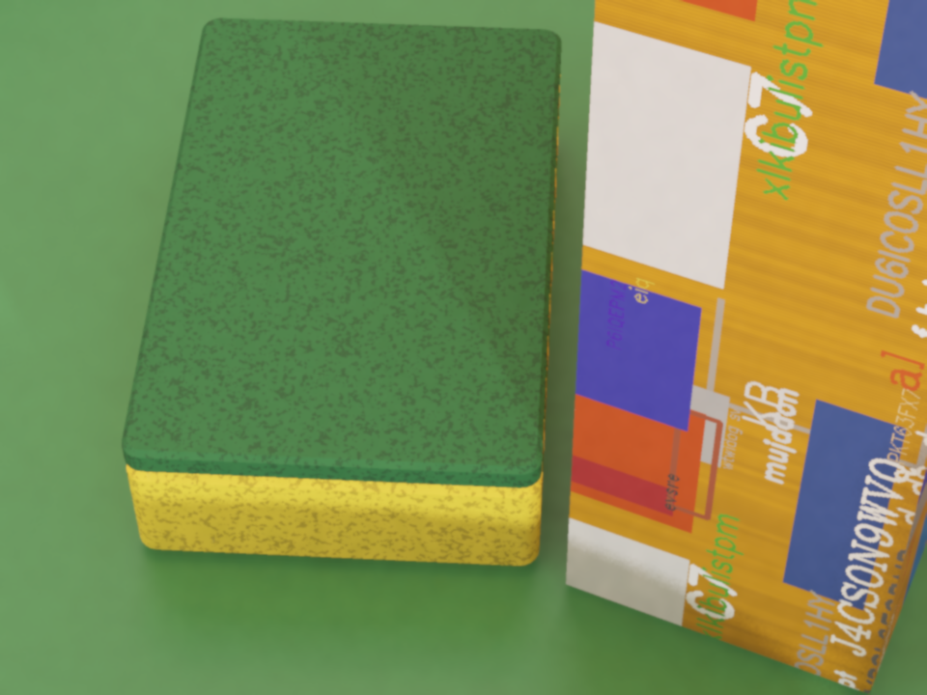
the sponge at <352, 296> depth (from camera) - 414 mm
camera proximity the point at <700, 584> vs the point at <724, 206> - the point at <724, 206>
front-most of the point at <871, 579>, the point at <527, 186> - the point at <871, 579>
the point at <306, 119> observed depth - 443 mm
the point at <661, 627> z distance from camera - 404 mm
